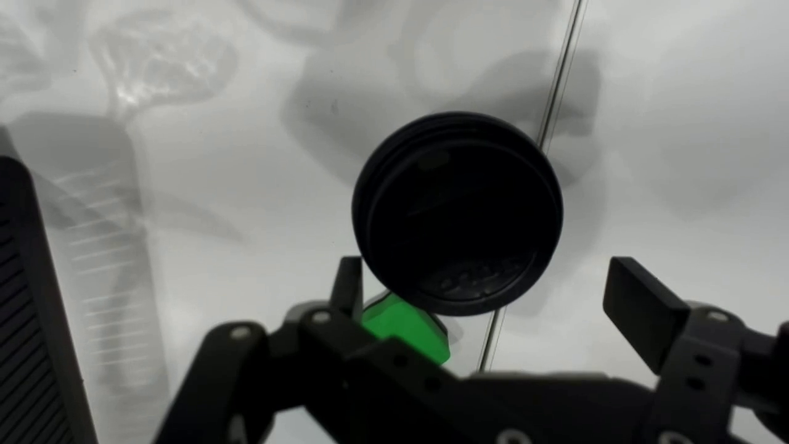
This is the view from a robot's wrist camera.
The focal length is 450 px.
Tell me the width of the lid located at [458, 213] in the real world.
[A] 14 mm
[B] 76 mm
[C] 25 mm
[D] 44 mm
[B] 76 mm
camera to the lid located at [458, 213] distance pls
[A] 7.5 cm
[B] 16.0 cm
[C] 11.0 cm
[B] 16.0 cm
